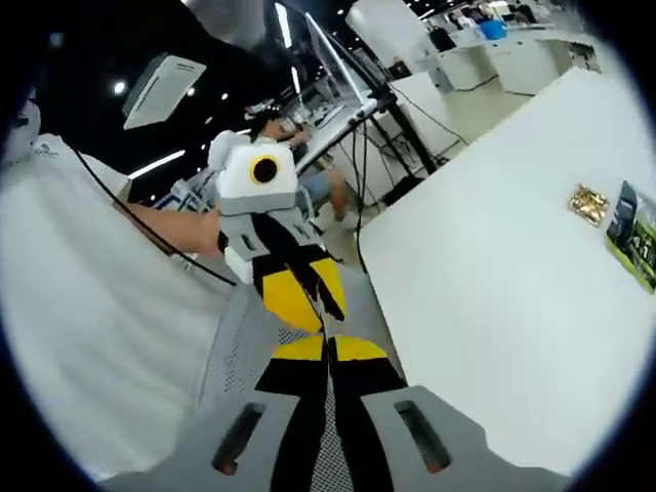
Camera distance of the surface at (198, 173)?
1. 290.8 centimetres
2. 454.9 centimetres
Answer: 2
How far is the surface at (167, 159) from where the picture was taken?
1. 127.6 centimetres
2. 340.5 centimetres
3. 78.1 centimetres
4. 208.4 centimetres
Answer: 2
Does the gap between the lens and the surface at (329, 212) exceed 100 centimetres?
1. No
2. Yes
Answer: 2
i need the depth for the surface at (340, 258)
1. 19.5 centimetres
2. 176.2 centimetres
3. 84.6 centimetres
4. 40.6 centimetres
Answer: 2
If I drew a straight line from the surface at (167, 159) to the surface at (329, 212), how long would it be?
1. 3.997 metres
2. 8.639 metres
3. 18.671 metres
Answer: 1
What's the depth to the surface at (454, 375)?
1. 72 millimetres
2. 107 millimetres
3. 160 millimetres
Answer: 3
